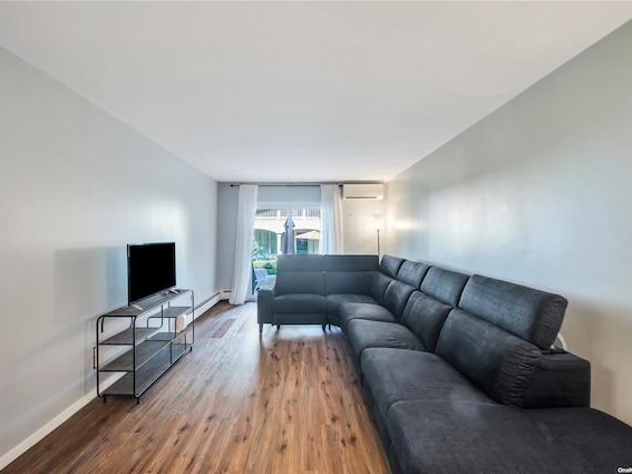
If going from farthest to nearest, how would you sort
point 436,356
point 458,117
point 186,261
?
point 186,261, point 458,117, point 436,356

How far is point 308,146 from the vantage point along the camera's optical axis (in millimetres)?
3160

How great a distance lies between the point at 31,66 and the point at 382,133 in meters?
2.74

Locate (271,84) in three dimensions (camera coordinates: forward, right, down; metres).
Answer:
(1.83, -0.31, -1.04)

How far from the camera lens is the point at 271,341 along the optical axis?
3.40m

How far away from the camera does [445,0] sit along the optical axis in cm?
123

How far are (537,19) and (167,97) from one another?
2269mm

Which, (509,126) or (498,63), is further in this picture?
(509,126)

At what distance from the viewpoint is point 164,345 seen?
100 inches

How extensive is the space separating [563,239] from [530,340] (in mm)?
676

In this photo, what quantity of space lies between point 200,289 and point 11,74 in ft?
11.2

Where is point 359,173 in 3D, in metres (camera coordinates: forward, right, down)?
(4.64, 0.71, -1.08)

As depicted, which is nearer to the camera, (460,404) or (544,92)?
(460,404)

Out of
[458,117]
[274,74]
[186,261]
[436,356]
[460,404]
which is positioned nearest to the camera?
[460,404]

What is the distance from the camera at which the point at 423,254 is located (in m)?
3.72

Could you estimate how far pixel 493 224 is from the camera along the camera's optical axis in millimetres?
2357

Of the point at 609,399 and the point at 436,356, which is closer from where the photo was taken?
the point at 609,399

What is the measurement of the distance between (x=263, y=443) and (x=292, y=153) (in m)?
2.91

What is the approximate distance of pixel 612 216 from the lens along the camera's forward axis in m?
1.47

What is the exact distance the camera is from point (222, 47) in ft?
4.80

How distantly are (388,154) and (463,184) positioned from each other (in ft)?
3.54

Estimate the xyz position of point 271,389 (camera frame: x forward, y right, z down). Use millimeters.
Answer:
(2339, -400, 1330)

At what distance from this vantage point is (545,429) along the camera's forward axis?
4.13 ft
